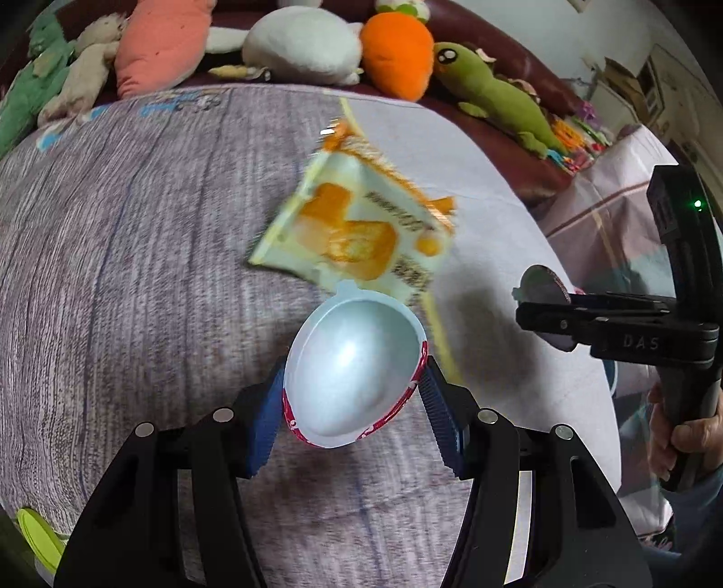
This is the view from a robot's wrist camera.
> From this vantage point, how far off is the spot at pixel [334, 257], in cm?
Somewhere near 17.3 centimetres.
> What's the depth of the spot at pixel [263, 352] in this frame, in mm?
153 millimetres or so.
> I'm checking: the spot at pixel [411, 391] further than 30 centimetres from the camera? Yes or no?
No
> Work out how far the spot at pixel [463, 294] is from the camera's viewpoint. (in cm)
I'd say 22.2 centimetres.
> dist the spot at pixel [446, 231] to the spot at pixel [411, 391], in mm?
~95 millimetres
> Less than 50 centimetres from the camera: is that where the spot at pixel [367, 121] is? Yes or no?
Yes
